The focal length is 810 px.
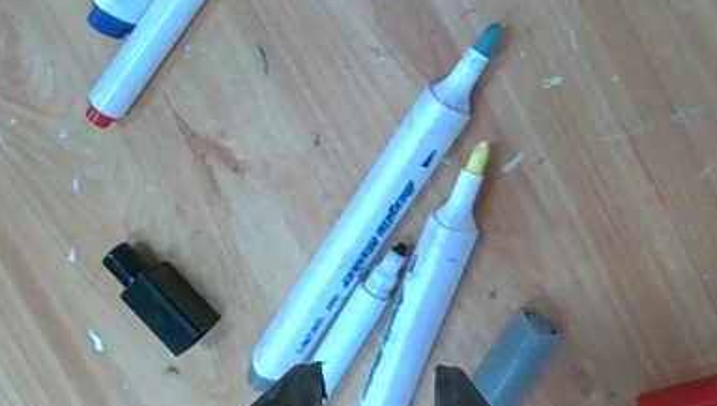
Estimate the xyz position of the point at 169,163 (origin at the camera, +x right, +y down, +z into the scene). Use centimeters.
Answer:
(-5.0, -1.0, 22.1)

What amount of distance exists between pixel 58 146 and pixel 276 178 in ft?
0.214

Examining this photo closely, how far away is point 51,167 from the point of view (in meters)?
0.234

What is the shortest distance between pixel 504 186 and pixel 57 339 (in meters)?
0.144

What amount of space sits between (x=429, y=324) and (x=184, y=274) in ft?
0.237

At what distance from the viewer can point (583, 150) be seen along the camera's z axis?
186 millimetres

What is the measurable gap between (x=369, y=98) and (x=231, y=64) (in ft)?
0.123

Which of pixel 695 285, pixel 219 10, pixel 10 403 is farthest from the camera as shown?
pixel 10 403

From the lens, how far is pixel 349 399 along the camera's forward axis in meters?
0.218

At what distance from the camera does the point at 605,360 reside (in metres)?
0.193

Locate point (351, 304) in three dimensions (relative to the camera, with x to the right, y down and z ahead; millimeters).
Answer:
(-2, 26, 206)

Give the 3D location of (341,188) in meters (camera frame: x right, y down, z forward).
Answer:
(-0.004, -0.003, 0.206)

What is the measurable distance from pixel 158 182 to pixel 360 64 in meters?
0.066

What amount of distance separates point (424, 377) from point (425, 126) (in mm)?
67

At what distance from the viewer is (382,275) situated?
0.201m

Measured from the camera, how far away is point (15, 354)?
252 millimetres

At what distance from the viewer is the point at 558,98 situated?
0.185 metres

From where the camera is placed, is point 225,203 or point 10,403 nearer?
point 225,203

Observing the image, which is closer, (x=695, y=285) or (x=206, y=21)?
(x=695, y=285)

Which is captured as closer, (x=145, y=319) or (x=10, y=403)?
(x=145, y=319)

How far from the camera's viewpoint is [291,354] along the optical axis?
0.211m

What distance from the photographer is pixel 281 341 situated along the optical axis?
0.210 m

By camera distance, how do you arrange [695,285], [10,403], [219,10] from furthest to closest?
[10,403] → [219,10] → [695,285]
